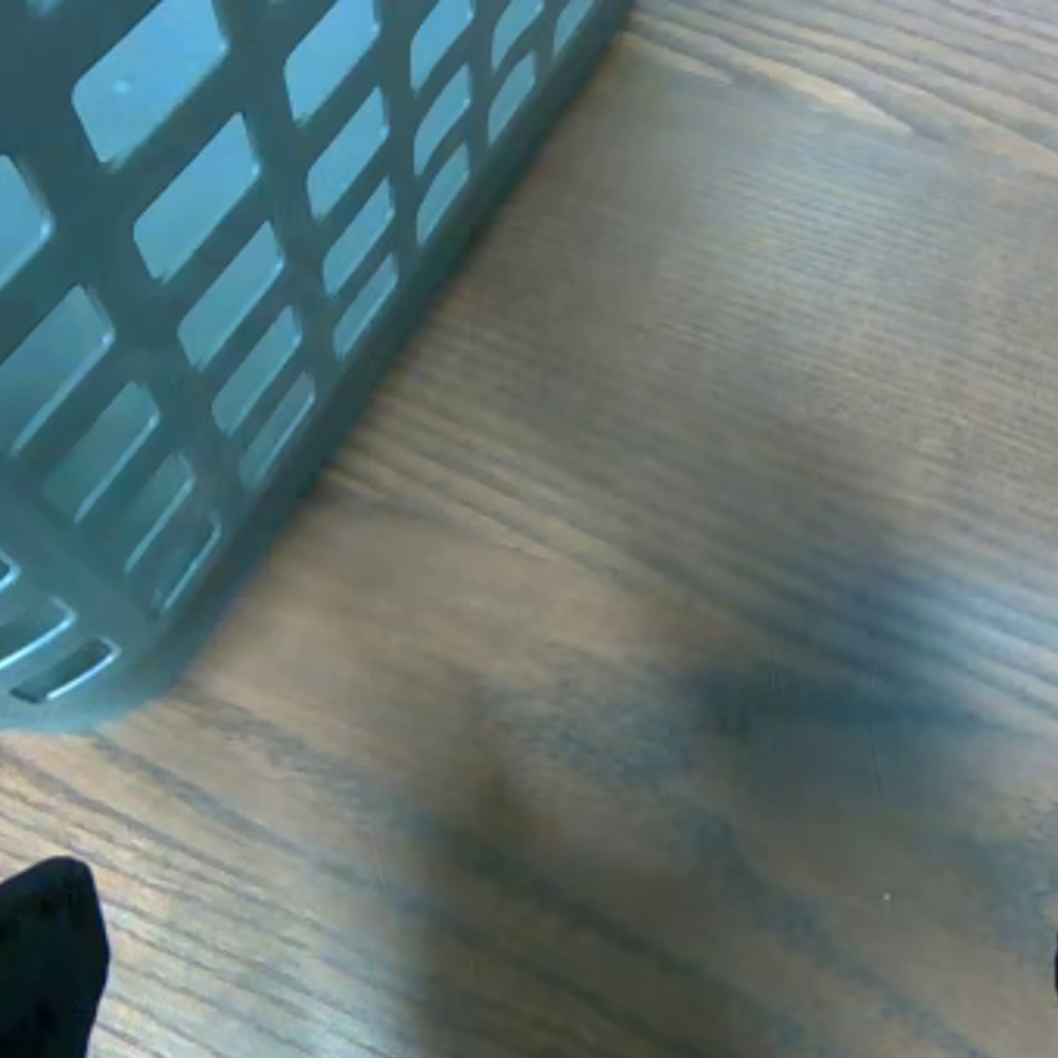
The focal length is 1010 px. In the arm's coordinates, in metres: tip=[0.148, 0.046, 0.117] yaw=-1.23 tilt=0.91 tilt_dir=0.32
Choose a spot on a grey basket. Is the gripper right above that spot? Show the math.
Grey basket: pixel (60, 402)
Going straight down, the gripper lands at: (557, 993)
Error right in the image ≈ -0.068 m
Error up in the image ≈ 0.068 m
Image right, in the arm's axes = (cos(yaw), sin(yaw)) = (cos(-1.23), sin(-1.23)) = (0.334, -0.942)
Image up, in the arm's axes = (-sin(yaw), cos(yaw)) = (0.942, 0.334)
Move = error right × image right + error up × image up = -0.068 × (0.334, -0.942) + 0.068 × (0.942, 0.334) = (0.041, 0.087) m
Goal = tip + move = (0.148, 0.046) + (0.041, 0.087) = (0.189, 0.133) m
Distance to move = √(0.041² + 0.087²) = 0.096 m
Lined up (within 0.02 m)? 0.096 ≥ 0.02, so no
